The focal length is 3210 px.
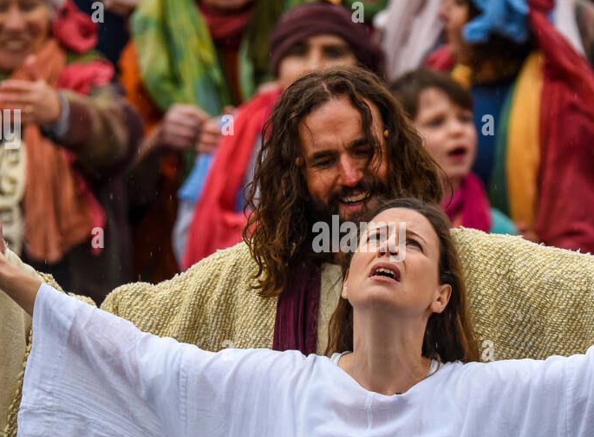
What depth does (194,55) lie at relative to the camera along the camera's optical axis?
12.6 m

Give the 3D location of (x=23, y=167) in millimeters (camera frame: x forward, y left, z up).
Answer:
(12270, 1043, 193)

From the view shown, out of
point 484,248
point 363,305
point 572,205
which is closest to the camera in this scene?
point 363,305

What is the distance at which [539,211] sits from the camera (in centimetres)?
1192

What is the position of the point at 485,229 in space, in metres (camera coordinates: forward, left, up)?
(11.38, -0.67, -0.04)

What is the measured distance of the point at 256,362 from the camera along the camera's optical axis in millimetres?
7240

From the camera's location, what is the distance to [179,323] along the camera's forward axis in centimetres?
819

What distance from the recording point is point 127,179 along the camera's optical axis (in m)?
12.5

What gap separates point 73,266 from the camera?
12.3 meters

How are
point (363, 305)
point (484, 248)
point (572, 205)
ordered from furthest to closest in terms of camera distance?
point (572, 205) > point (484, 248) > point (363, 305)

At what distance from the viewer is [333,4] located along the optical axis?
12.0 m

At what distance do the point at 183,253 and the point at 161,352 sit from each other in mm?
4863

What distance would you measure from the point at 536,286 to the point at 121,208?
15.5 ft

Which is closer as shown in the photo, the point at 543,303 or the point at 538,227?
the point at 543,303

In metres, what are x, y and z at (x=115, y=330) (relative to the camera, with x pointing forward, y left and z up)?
(7.28, 0.41, -0.25)

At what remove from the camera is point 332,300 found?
7962 millimetres

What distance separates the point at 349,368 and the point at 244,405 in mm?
249

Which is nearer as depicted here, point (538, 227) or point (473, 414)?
point (473, 414)

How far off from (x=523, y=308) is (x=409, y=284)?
110cm

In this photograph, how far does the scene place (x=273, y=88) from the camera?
12164 millimetres

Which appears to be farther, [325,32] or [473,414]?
[325,32]

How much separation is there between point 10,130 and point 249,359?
5241 millimetres

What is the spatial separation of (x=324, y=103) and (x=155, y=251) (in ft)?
15.4
